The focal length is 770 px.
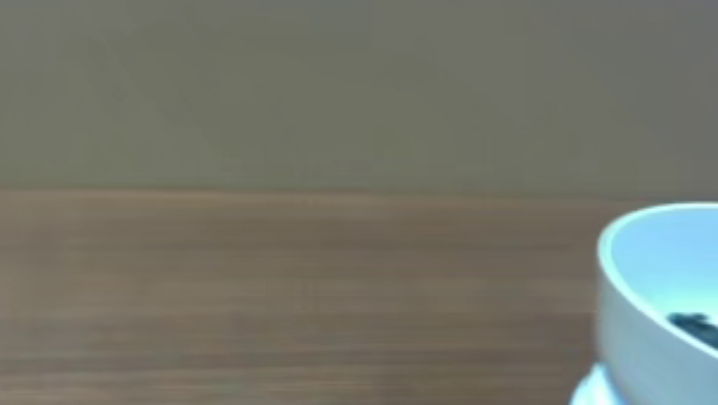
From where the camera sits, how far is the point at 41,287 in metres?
0.453

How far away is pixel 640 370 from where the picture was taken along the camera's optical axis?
30.4 centimetres

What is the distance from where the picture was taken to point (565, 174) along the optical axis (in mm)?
662

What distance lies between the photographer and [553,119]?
0.641 meters

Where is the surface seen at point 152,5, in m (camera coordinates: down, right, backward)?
(-0.142, -0.150, -0.556)

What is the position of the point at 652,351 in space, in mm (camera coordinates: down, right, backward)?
(55, 104, -295)

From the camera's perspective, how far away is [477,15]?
1.963 feet

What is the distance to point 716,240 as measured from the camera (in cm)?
39.6

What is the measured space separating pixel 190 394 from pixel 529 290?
0.790 ft

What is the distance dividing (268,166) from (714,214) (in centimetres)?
32.9

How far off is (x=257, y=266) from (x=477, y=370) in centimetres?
16.2

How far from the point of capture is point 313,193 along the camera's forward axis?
2.055 ft

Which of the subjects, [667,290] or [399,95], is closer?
[667,290]

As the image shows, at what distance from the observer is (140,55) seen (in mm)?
568

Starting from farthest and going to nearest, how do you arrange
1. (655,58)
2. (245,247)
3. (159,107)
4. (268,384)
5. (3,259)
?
(655,58)
(159,107)
(245,247)
(3,259)
(268,384)

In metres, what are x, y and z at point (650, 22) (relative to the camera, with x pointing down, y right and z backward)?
(-0.129, 0.207, -0.622)

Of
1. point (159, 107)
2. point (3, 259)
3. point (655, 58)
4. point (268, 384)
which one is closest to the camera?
point (268, 384)

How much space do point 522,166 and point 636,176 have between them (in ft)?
0.309

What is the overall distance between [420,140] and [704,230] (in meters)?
0.270

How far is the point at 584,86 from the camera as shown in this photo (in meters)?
0.634

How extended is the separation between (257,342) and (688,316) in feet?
0.712

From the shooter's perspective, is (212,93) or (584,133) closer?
(212,93)

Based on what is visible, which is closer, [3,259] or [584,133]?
[3,259]
